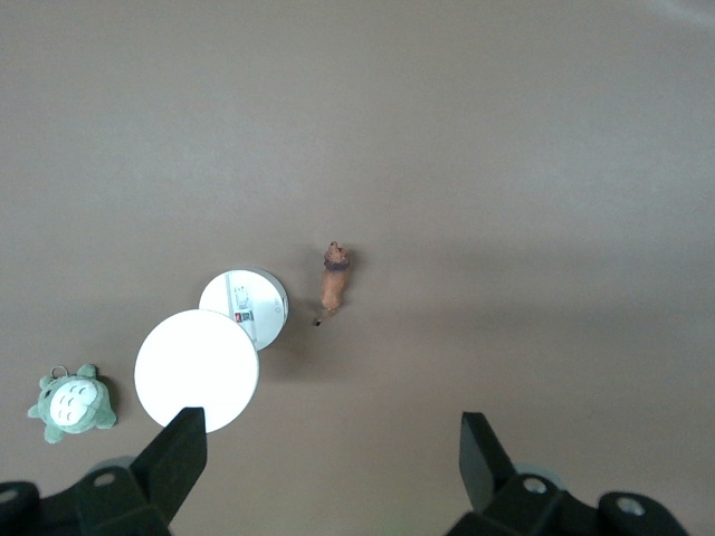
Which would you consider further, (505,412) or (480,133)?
(505,412)

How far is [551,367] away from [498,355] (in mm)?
83

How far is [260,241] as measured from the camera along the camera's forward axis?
615 mm

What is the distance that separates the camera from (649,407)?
2.161 ft

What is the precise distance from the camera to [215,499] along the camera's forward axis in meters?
0.68

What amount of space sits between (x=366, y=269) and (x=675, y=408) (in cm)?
52.1

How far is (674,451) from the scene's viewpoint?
2.200 feet

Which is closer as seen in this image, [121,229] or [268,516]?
[121,229]

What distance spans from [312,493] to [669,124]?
0.75 m

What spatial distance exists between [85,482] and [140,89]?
609mm

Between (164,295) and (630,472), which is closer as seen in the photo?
(164,295)

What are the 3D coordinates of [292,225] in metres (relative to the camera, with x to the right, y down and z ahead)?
(-0.097, -0.067, 0.612)

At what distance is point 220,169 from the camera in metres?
0.60

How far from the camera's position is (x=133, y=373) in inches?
25.36

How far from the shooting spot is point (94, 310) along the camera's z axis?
0.63m

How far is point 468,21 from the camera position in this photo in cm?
57.1

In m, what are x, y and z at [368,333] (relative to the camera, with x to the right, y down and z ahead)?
(0.010, 0.089, 0.637)
